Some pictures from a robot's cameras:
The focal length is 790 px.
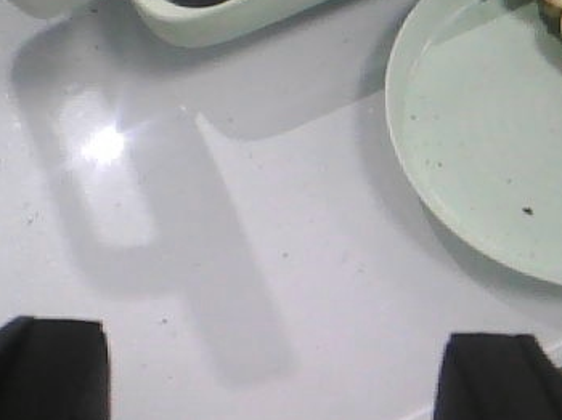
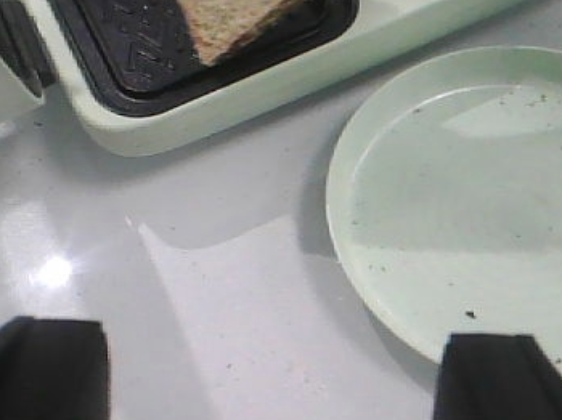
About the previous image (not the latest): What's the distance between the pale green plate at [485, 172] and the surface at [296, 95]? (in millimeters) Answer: 100
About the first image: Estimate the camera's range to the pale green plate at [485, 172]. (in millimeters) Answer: 364
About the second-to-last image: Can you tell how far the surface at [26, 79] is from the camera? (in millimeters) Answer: 412
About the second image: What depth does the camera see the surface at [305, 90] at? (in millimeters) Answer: 390
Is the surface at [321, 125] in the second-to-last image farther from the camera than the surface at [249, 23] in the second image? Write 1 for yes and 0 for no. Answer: 1
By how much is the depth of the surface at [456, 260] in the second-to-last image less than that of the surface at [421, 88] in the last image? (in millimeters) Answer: 57
